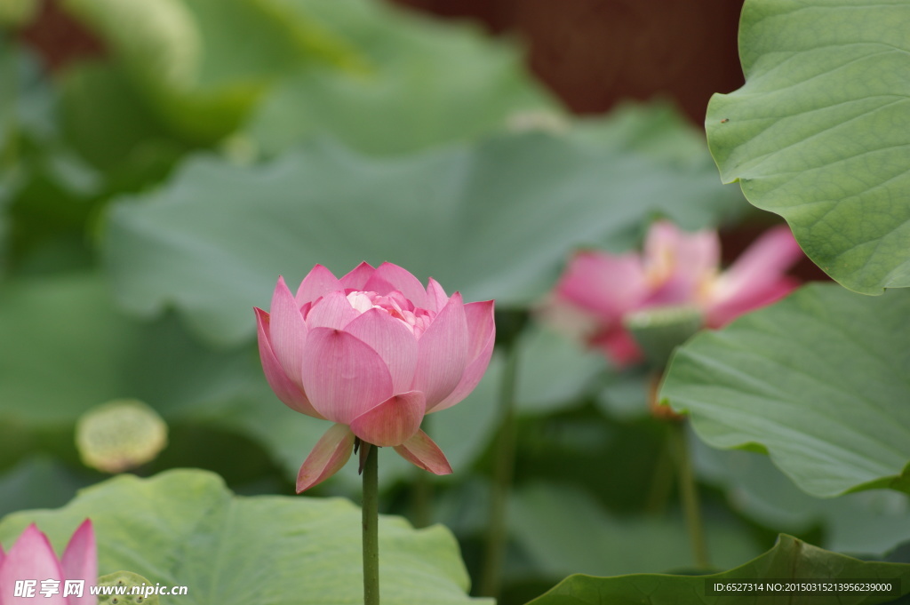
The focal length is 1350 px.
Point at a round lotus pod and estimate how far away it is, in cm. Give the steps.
Location: (120, 436)
Edges: (75, 443), (166, 427)
Apparent span = √((166 - 75)² + (443 - 427)²) = 92 px
Physical span ≈ 6.3 cm
Depth = focal length × physical span / apparent span = 1350 × 6.3 / 92 = 92.4 cm
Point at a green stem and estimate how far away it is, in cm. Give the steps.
Location: (501, 481)
Edges: (490, 596), (514, 343)
Apparent span = √((514 - 490)² + (596 - 343)²) = 254 px
Physical span ≈ 19.9 cm
Depth = focal length × physical span / apparent span = 1350 × 19.9 / 254 = 105.8 cm
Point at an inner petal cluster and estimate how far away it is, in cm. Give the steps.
Location: (393, 308)
Edges: (347, 293), (431, 322)
Apparent span = √((431 - 347)² + (322 - 293)²) = 89 px
Physical span ≈ 4.3 cm
Depth = focal length × physical span / apparent span = 1350 × 4.3 / 89 = 65.2 cm
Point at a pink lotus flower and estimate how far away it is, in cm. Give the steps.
Location: (670, 282)
Edges: (546, 310), (801, 256)
Apparent span = √((801 - 546)² + (310 - 256)²) = 261 px
Physical span ≈ 22.1 cm
Depth = focal length × physical span / apparent span = 1350 × 22.1 / 261 = 114.3 cm
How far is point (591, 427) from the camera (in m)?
1.249
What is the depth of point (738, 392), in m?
0.791
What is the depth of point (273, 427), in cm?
110.2
